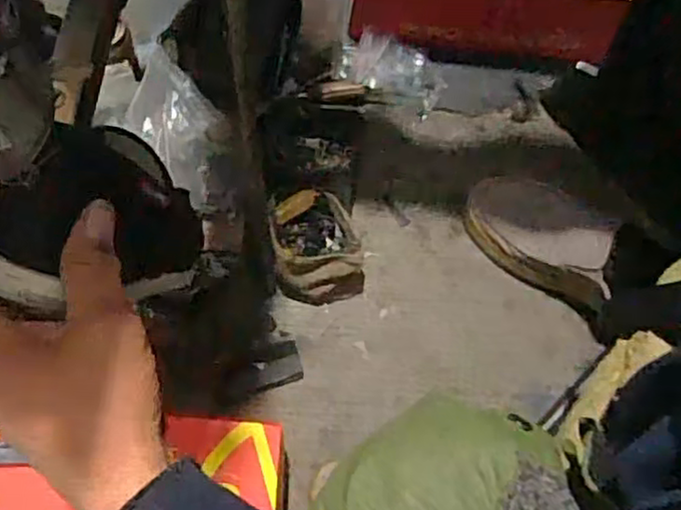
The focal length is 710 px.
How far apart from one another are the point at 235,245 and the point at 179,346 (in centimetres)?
12.0

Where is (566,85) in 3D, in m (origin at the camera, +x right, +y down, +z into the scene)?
(0.240, -0.182, 0.799)

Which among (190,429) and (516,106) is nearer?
(190,429)

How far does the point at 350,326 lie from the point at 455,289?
0.119m

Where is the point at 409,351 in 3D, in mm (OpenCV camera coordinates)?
(69, 101, 741)

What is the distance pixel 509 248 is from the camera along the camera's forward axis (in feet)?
2.467

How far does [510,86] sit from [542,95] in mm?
36

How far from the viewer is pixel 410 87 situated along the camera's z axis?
2.673 ft

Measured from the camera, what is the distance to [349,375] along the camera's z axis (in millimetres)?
734

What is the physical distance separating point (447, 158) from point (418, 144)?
3.6cm

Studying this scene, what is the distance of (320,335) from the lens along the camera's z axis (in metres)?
0.742

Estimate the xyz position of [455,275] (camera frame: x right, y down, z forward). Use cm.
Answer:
(12.1, 2.2, 77.3)

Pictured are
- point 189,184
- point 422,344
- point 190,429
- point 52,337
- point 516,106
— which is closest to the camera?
point 52,337

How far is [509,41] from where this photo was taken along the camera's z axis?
794 mm

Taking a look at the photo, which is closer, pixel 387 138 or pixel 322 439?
pixel 322 439

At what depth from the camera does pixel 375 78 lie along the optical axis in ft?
2.646

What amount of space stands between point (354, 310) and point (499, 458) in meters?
0.387

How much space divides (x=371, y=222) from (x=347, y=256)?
0.087 meters

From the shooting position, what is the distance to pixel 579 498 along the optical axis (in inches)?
15.35

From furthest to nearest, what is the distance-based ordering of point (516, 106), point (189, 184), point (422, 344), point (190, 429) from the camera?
1. point (516, 106)
2. point (422, 344)
3. point (189, 184)
4. point (190, 429)

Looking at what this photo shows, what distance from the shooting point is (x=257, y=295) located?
2.418 ft

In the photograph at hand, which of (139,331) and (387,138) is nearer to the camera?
(139,331)

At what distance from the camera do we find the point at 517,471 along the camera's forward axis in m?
0.363
